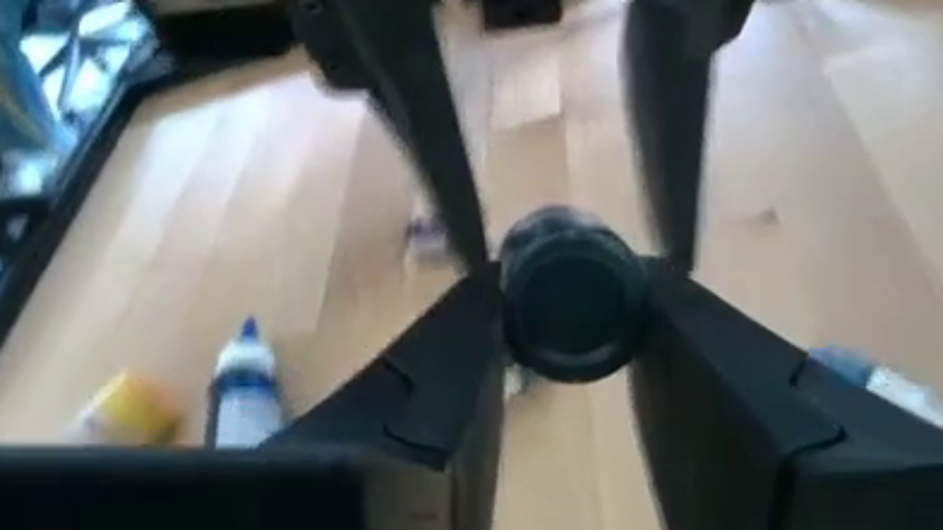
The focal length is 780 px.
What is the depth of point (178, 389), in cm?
41.4
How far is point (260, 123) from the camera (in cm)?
59.3
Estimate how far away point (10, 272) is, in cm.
54.1
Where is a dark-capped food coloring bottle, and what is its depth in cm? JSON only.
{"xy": [572, 293], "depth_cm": 9.9}
